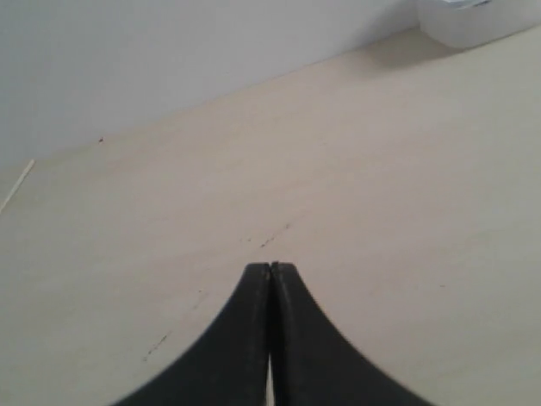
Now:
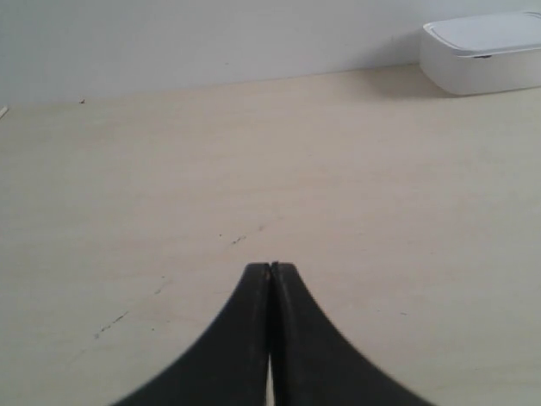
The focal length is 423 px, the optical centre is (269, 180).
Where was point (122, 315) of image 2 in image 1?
[166, 335]
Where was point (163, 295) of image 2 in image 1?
[201, 308]
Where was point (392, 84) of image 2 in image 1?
[395, 54]
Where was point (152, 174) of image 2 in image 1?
[174, 194]
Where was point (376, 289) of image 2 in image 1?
[410, 263]
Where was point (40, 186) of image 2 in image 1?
[74, 227]
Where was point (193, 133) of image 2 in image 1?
[207, 146]
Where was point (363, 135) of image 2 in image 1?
[373, 111]
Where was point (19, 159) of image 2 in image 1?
[52, 206]
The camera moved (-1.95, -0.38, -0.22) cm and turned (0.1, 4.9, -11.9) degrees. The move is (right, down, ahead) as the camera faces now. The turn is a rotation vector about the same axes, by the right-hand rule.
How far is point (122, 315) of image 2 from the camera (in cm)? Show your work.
Same point in image 1: (166, 335)
Lens distortion: small
Without the rotation = (166, 335) rotated by (-0.1, -4.9, 11.9) degrees = (96, 311)
Parallax in x = 96 - 122 = -26 px
Pixels from centre = 96 - 269 = -173 px
Depth = (focal length * move right - pixels from centre * move ahead) / parallax = (423 * (-1.95) - (-173) * (-0.22)) / (-26) = (-824.85 - 38.06) / (-26) = -862.91 / (-26) = 33.2 cm
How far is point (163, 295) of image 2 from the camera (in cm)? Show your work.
Same point in image 1: (201, 308)
Lens distortion: small
Without the rotation = (201, 308) rotated by (-0.1, -4.9, 11.9) degrees = (138, 290)
Parallax in x = 138 - 163 = -25 px
Pixels from centre = 138 - 269 = -131 px
Depth = (focal length * move right - pixels from centre * move ahead) / parallax = (423 * (-1.95) - (-131) * (-0.22)) / (-25) = (-824.85 - 28.82) / (-25) = -853.67 / (-25) = 34.1 cm
